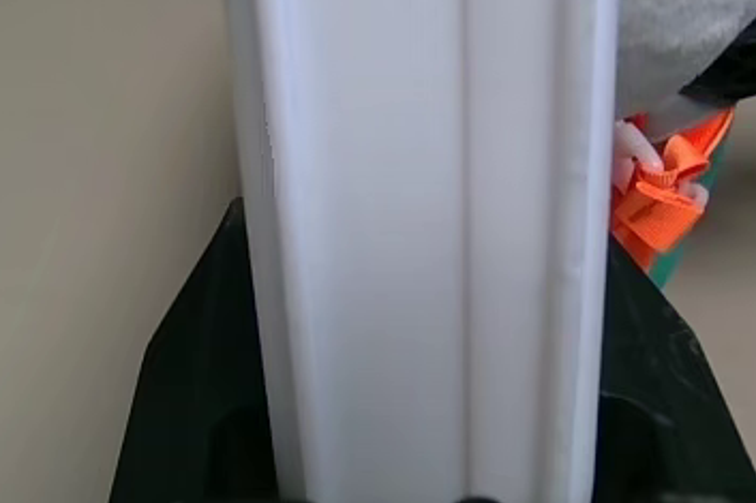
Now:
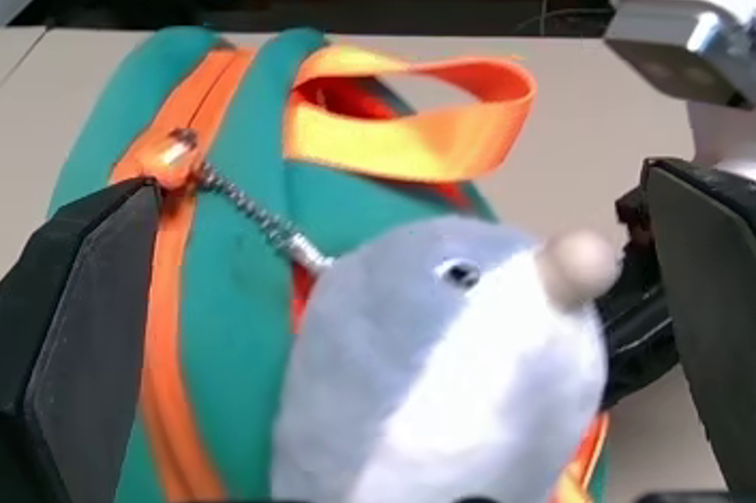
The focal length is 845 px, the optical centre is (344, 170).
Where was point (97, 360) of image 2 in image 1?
on the gripper
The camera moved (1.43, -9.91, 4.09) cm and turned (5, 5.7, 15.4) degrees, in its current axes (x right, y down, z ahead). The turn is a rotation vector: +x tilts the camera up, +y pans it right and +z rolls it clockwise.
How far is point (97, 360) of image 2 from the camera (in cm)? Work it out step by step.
In image 1: it moves with the camera, so can't triangulate
Depth by eye: about 9.5 cm
